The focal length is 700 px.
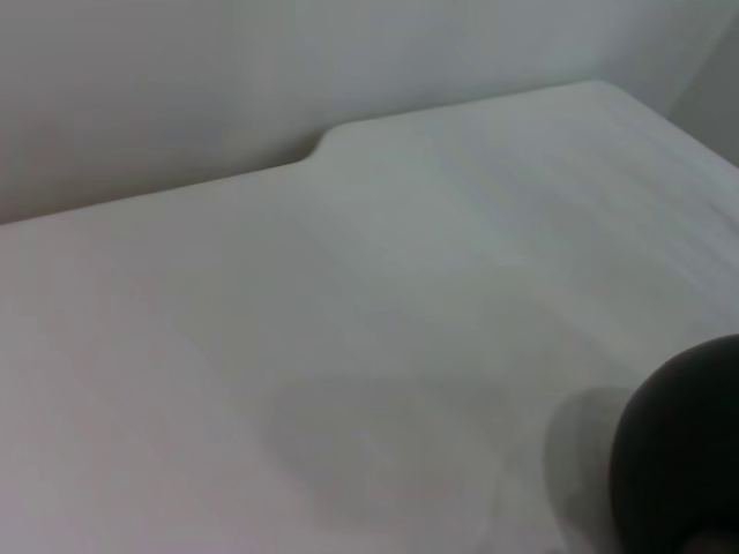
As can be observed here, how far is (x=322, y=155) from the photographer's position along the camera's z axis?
1.291 ft

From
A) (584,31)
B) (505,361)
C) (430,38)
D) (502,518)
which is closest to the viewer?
(502,518)

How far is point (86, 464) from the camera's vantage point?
23.4 centimetres

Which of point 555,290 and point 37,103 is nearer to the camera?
point 37,103

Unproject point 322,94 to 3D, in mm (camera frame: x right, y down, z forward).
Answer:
(-21, -102, 388)

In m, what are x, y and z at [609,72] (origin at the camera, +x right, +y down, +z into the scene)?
(0.210, -0.177, 0.602)

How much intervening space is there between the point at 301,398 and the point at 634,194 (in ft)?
1.016

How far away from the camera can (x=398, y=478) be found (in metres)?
0.258

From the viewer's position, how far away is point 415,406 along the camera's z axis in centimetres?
28.5

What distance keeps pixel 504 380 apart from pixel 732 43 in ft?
1.783

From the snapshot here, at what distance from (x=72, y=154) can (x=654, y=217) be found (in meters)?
0.351

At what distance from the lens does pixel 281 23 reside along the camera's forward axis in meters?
0.326

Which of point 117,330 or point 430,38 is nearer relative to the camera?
point 117,330

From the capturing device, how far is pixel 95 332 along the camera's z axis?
10.64 inches

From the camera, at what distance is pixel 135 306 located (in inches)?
11.21

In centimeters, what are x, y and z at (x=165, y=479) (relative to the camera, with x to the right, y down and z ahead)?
(-6.6, 6.7, 23.7)

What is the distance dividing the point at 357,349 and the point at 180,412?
7.8 cm

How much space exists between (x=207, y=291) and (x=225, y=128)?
0.102 metres

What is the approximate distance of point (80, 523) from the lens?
0.220 metres

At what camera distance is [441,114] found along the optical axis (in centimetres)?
47.4

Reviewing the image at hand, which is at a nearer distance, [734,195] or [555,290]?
[555,290]

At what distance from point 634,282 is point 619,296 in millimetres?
21

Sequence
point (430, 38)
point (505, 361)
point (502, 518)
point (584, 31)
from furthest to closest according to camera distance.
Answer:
point (584, 31), point (430, 38), point (505, 361), point (502, 518)
